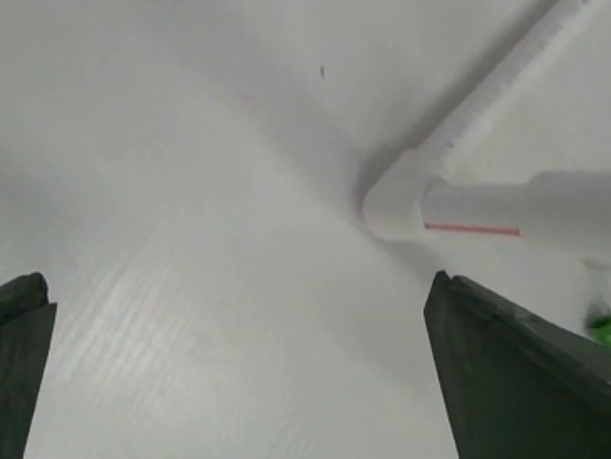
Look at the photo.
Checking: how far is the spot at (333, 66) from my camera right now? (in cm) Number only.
36.0
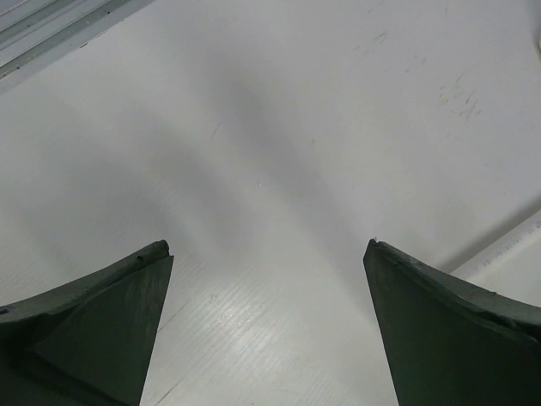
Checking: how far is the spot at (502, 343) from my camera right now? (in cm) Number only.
6.2
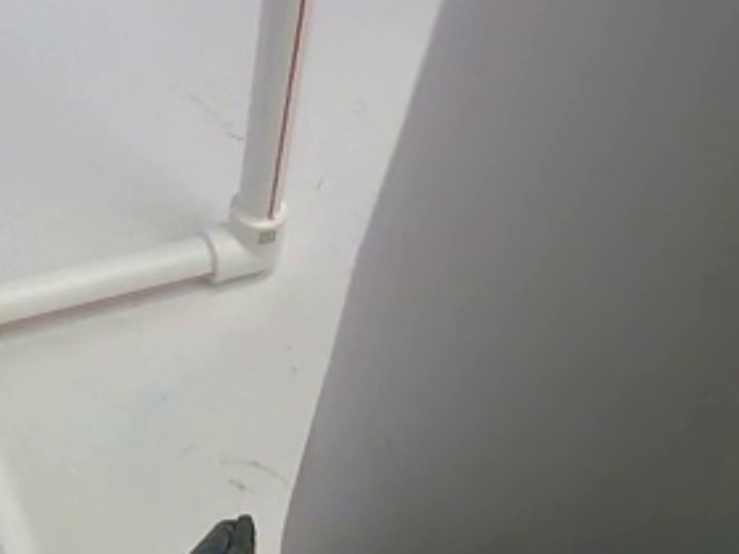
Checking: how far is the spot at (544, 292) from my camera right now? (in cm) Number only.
6.4
